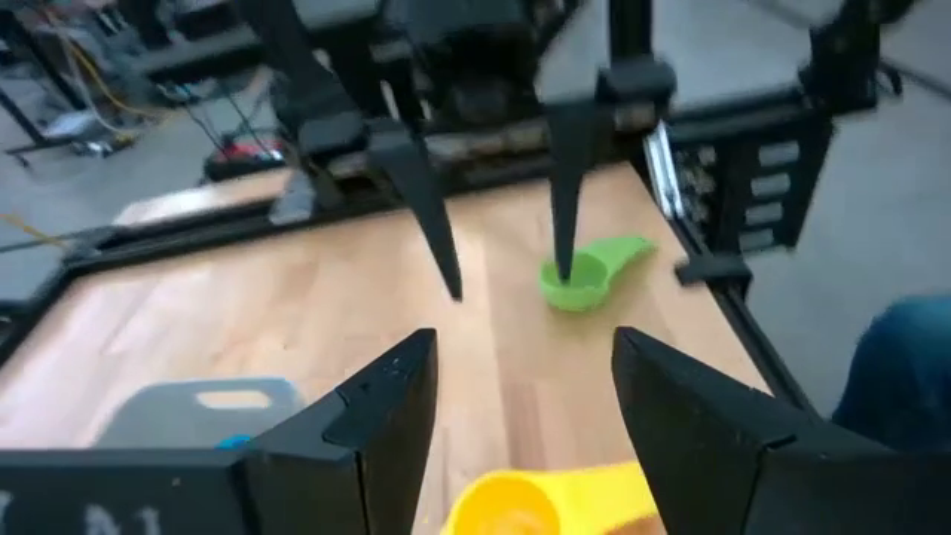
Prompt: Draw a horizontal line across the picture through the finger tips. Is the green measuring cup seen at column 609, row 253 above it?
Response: Yes.

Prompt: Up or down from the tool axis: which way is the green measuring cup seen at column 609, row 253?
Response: Down.

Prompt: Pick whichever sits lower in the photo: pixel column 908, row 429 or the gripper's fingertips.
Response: Pixel column 908, row 429.

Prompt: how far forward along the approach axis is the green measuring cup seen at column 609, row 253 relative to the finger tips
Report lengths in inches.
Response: ~12.0 in.

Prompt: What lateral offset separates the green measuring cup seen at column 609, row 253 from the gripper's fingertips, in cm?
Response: Right by 10.3 cm.

